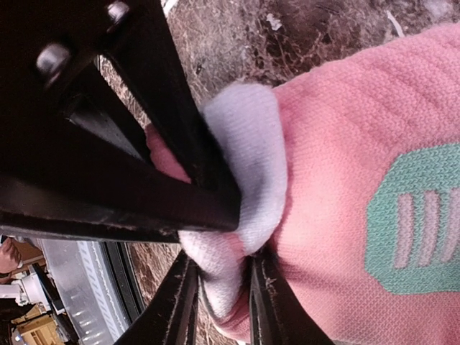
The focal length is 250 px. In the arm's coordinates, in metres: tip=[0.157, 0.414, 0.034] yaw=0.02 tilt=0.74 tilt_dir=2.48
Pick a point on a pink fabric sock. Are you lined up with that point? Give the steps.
Pink fabric sock: at (371, 120)
Spot straight below the gripper: (226, 260)
Error right in the picture ~ 0.041 m
Error up in the picture ~ 0.047 m
Picture right, in the arm's axes = (cos(yaw), sin(yaw)) = (cos(0.02), sin(0.02)) = (1.000, 0.020)
Picture up, in the arm's axes = (-sin(yaw), cos(yaw)) = (-0.020, 1.000)
Move = error right * picture right + error up * picture up = 0.041 * (1.000, 0.020) + 0.047 * (-0.020, 1.000) = (0.040, 0.048) m
Goal = tip + move = (0.157, 0.414) + (0.040, 0.048) = (0.197, 0.462) m
Length of the move = sqrt(0.040**2 + 0.048**2) = 0.062 m
Lined up (within 0.02 m)? 0.062 >= 0.02, so no
